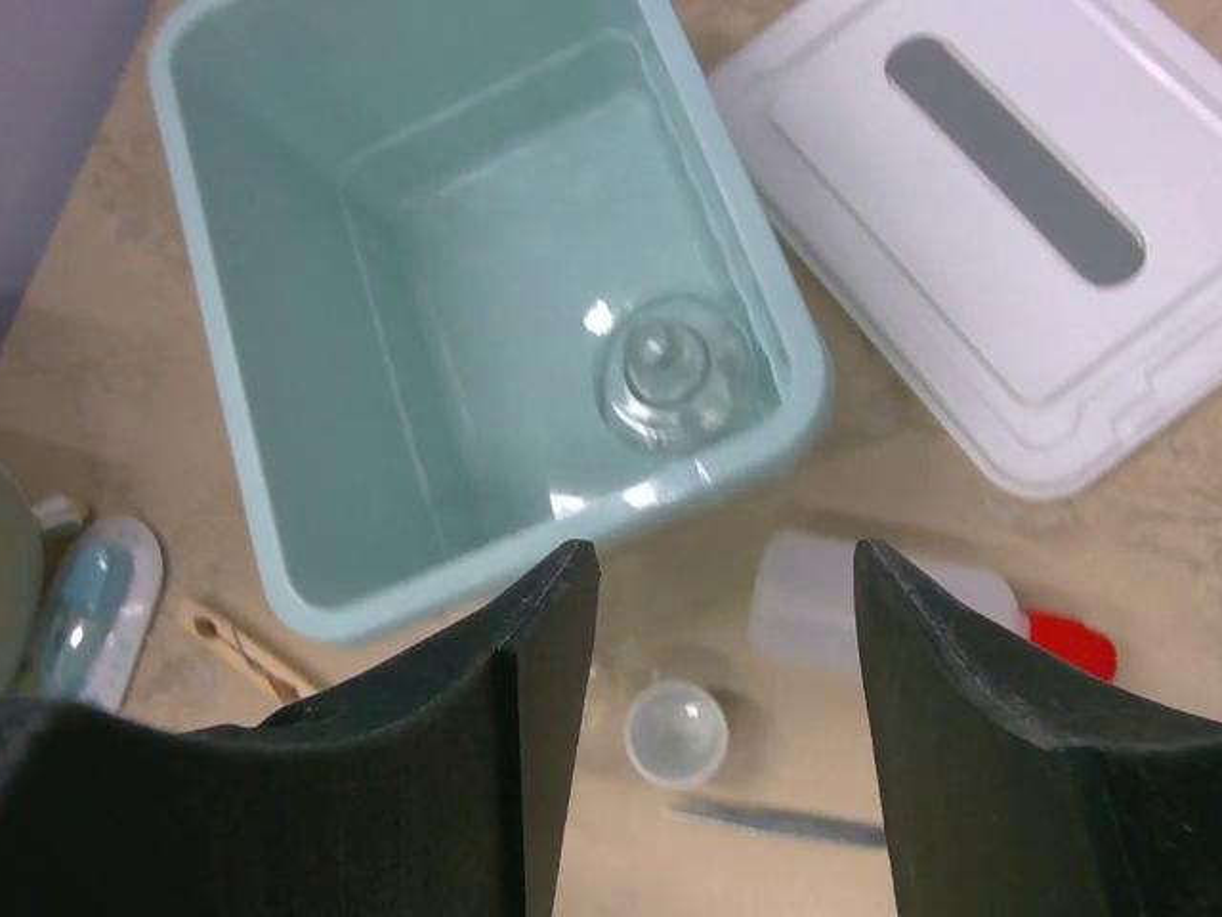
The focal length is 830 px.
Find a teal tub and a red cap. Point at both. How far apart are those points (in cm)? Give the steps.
Teal tub: pixel (518, 352), depth ≈ 44.9 cm
Red cap: pixel (1079, 640), depth ≈ 33.5 cm
Difference in the image plane ≈ 28.9 cm
Depth difference = 44.9 − 33.5 = 11.4 cm
Straight-line distance = √(difference in the image plane² + depth difference²) = √(28.9² + 11.4²) = 31.1 cm
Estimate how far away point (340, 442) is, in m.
0.36
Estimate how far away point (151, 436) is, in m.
0.49
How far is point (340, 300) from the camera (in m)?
0.41
